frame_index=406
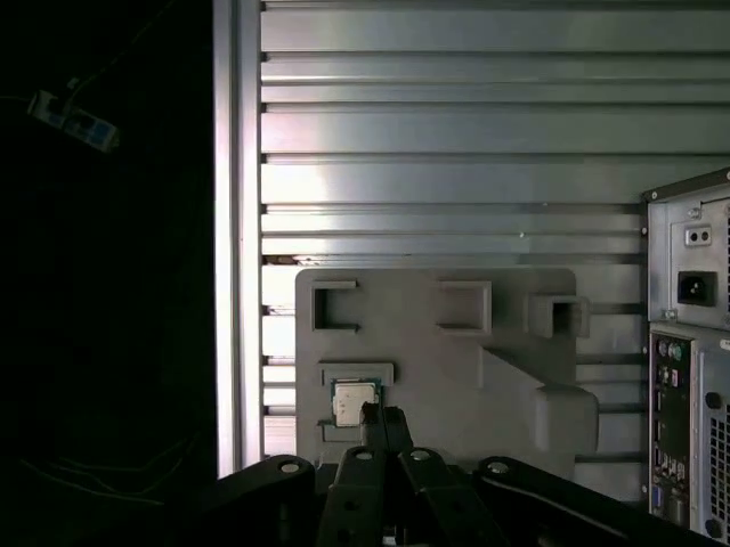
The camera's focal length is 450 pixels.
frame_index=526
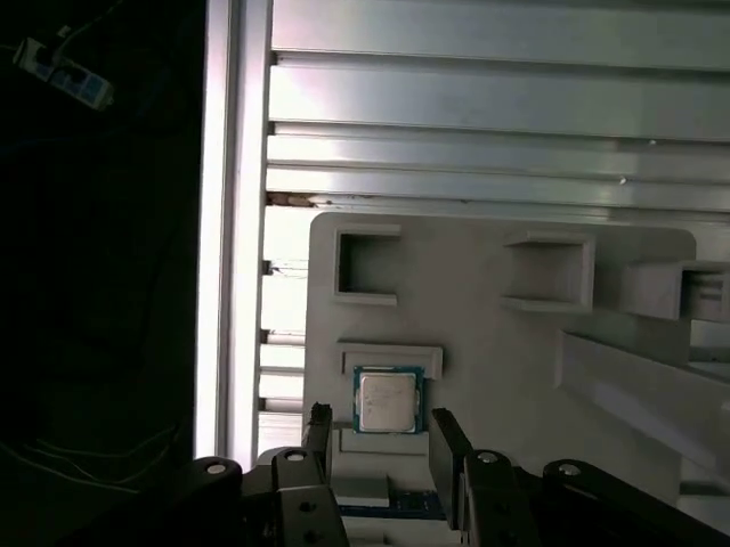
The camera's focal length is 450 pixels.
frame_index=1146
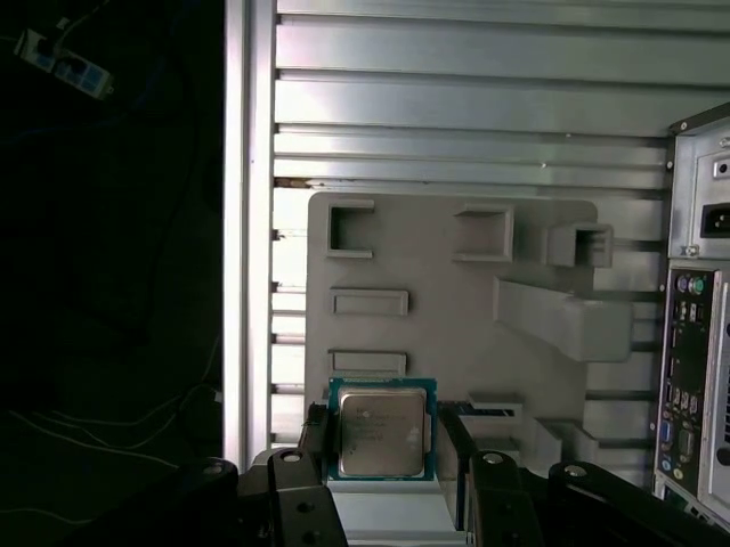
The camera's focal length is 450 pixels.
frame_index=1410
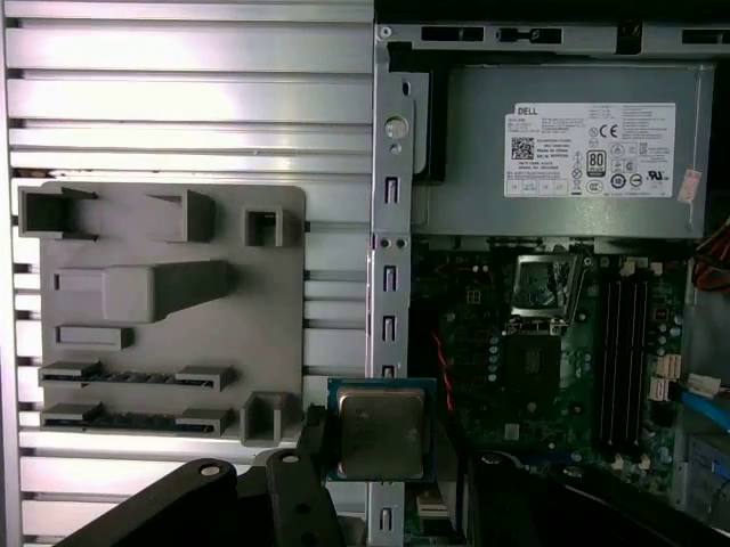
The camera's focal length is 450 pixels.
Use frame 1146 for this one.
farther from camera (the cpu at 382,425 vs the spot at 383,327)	The spot at 383,327.
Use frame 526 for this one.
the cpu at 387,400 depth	24.2 cm.
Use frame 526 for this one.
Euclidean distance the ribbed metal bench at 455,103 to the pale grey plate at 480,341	13.6 cm.
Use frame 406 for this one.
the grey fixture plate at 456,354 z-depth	35.0 cm.
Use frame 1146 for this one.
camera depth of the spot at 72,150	114.2 cm.
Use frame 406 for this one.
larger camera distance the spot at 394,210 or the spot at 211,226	The spot at 211,226.
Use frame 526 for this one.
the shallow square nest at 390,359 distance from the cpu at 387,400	2.2 cm.
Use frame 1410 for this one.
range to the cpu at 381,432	15.6 cm.
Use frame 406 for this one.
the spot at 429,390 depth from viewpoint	35.1 cm.
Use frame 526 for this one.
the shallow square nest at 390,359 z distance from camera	24.5 cm.
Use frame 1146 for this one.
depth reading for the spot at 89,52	112.4 cm.
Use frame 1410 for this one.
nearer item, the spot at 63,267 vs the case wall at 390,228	The case wall at 390,228.
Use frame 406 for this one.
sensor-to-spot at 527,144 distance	35.1 cm.
